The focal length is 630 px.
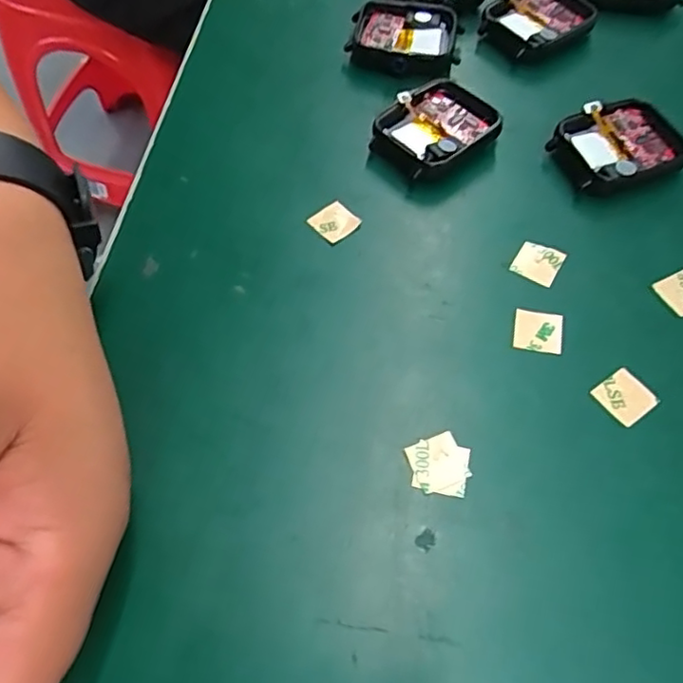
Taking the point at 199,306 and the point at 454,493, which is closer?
the point at 454,493

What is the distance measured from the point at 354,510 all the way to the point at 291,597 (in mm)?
29

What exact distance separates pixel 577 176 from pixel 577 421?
0.10 m

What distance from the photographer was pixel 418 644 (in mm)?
159

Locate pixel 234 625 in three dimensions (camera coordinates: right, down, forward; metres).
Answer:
(-0.028, 0.073, 0.160)

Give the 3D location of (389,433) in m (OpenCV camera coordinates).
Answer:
(0.015, 0.028, 0.189)

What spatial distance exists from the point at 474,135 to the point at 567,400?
0.365 feet

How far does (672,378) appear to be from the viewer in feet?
0.65

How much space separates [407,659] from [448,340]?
9.7cm

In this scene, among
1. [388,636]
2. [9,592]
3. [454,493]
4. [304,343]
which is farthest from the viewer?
[304,343]

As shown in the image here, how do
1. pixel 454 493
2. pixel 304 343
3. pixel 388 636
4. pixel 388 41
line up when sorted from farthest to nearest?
pixel 388 41, pixel 304 343, pixel 454 493, pixel 388 636

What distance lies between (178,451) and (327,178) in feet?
0.40

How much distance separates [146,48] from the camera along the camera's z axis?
870 millimetres

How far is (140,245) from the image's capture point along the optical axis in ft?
0.74

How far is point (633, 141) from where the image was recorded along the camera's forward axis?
0.24 meters

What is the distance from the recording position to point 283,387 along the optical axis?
19.8 cm

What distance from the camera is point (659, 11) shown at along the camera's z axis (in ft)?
0.98

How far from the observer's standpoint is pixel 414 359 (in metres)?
0.20

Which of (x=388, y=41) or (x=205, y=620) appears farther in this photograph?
(x=388, y=41)

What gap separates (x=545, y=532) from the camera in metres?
0.17

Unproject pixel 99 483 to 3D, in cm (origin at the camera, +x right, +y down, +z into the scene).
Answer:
(-5.3, 3.1, 13.7)

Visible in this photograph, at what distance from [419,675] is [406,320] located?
10.6cm

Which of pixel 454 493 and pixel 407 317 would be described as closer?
pixel 454 493
